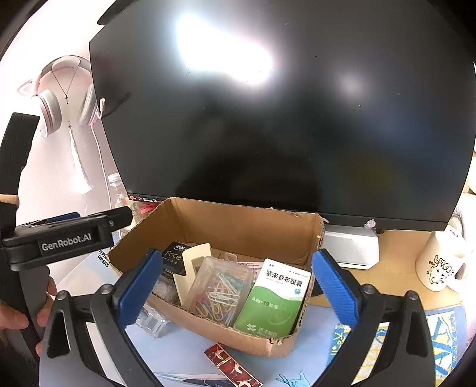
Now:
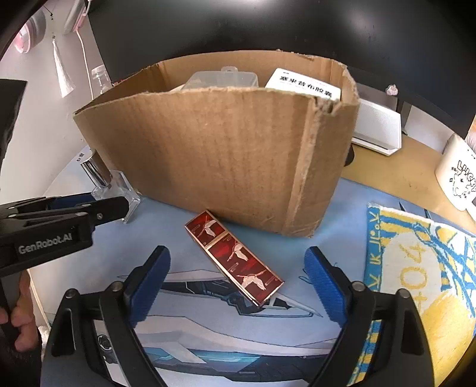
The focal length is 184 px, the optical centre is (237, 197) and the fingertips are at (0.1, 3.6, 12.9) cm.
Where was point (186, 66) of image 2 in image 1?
[195, 209]
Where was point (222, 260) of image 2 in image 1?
[227, 373]
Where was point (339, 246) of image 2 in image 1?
[306, 360]
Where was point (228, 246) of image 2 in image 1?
[230, 365]
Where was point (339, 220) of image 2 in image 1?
[309, 341]
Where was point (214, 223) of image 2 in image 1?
[222, 351]
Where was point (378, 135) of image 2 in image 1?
[357, 258]
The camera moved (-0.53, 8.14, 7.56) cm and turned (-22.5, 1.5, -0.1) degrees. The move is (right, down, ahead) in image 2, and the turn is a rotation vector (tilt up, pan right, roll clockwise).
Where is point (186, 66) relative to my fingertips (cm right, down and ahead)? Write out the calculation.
Match in image 1: (195, 209)
Lens distortion: too large to triangulate
Estimated depth: about 18.9 cm
Right of the camera: about -6.7 cm
Down from the camera: about -17.3 cm
From the fingertips = (right, down, depth) - fingertips = (-6.7, -17.3, 18.9) - (0.1, 3.6, 12.9) = (-6.8, -20.9, 6.0) cm
Between the fingers? no
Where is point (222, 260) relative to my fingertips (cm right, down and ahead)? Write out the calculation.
Match in image 1: (227, 373)
Lens distortion: too large to triangulate
Estimated depth: about 10.7 cm
Right of the camera = (x - centre x) * depth / focal length = (222 - 237) * 10.7 / 184 = -0.9 cm
Down from the camera = (y - centre y) * depth / focal length = (260 - 197) * 10.7 / 184 = 3.7 cm
From the fingertips = (right, down, depth) - fingertips = (-0.9, 3.7, 10.7) - (0.1, 3.6, 12.9) = (-1.0, 0.1, -2.2) cm
Between the fingers? yes
